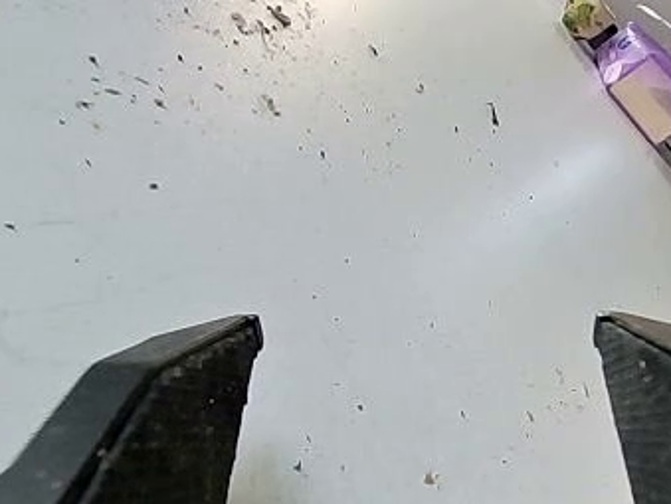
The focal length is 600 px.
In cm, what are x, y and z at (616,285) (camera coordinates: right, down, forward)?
(13.0, 1.5, 26.3)

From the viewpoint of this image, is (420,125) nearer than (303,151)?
No

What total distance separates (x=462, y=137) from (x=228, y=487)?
0.182 m

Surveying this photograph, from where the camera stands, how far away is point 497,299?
0.179 metres

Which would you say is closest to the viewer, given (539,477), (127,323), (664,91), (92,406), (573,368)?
(92,406)

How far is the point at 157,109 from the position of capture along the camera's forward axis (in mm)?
134

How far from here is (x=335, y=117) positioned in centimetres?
17.8

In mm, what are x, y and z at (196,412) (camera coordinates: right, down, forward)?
(-18, 21, 78)

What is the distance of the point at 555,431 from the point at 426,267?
5.8 cm

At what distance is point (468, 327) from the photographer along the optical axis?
159 mm

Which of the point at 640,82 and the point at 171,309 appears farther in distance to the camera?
the point at 640,82

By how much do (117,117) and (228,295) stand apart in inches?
1.64

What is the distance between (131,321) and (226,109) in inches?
2.62

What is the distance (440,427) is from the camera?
129mm

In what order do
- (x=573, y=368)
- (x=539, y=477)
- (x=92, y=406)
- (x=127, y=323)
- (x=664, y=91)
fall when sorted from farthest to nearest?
(x=664, y=91), (x=573, y=368), (x=539, y=477), (x=127, y=323), (x=92, y=406)

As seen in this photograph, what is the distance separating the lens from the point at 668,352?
70 millimetres

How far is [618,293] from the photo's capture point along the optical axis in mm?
259

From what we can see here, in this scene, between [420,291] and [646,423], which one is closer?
[646,423]

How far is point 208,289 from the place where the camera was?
11.4cm

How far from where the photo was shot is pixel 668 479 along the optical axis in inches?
2.72

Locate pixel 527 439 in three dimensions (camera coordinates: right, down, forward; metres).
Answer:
(0.049, 0.048, 0.147)

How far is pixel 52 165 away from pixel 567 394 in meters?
0.145

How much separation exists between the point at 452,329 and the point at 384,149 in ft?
0.209
